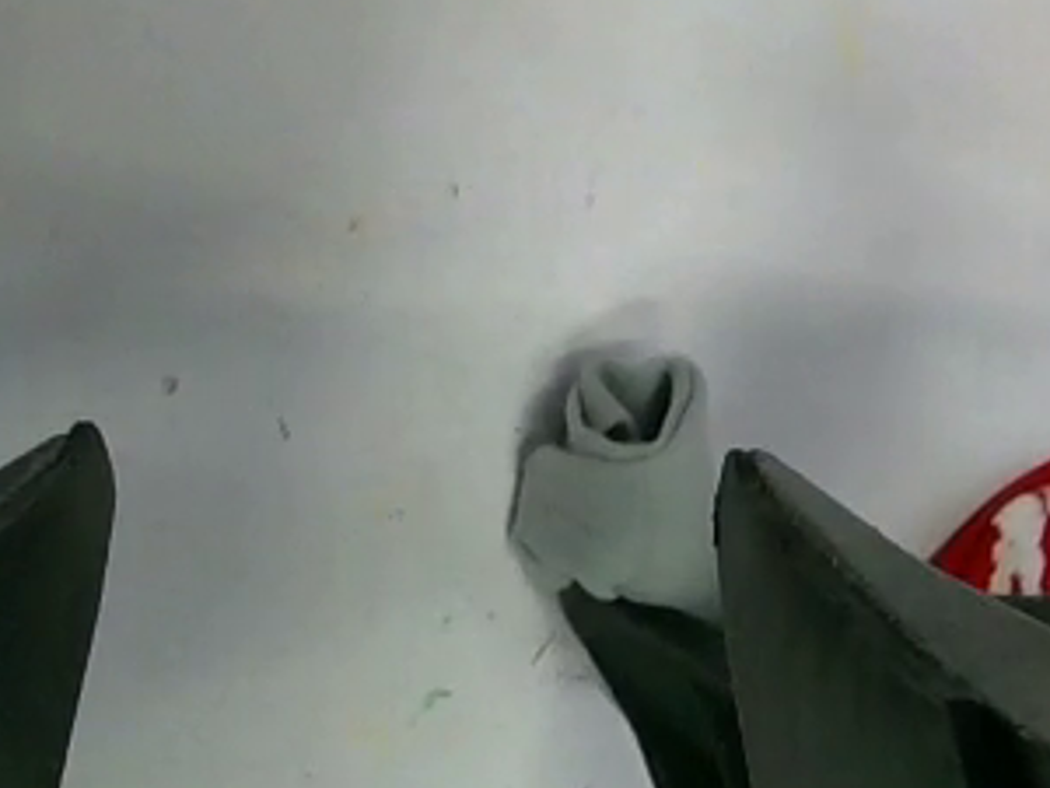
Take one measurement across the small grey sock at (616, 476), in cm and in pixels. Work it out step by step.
Physical size ≈ 5.2 cm
Edge pixels: (616, 358), (616, 597)
Size in pixels = 597 - 358 = 239 px
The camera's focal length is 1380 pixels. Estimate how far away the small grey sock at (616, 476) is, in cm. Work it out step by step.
Depth = focal length · physical size / size in pixels = 1380 · 5.2 / 239 = 30.0 cm
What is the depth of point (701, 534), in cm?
28.1
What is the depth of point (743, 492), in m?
0.138
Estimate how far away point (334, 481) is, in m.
0.256
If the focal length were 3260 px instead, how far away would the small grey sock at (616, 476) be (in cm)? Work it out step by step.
Depth = focal length · physical size / size in pixels = 3260 · 5.2 / 239 = 70.9 cm
